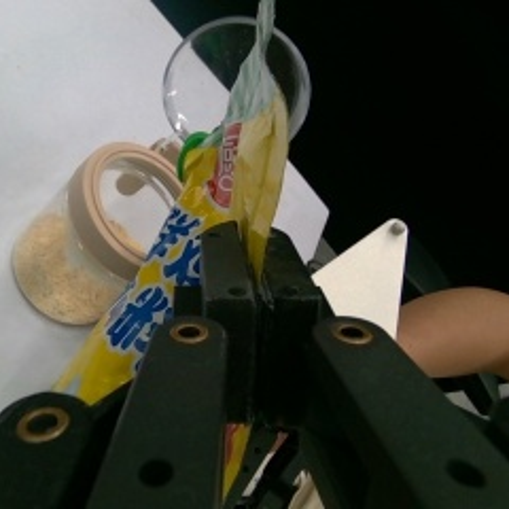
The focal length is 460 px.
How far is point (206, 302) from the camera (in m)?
0.082
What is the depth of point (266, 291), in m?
0.088
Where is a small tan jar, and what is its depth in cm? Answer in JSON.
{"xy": [77, 257], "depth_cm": 23.9}
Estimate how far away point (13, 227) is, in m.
0.301
